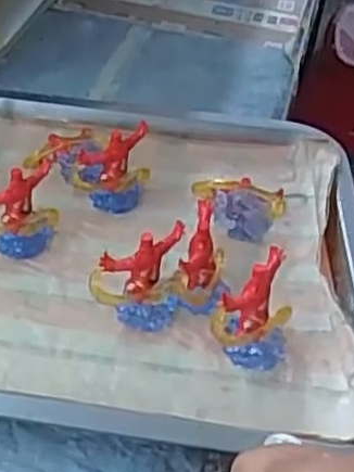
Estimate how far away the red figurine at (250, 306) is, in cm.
38.4
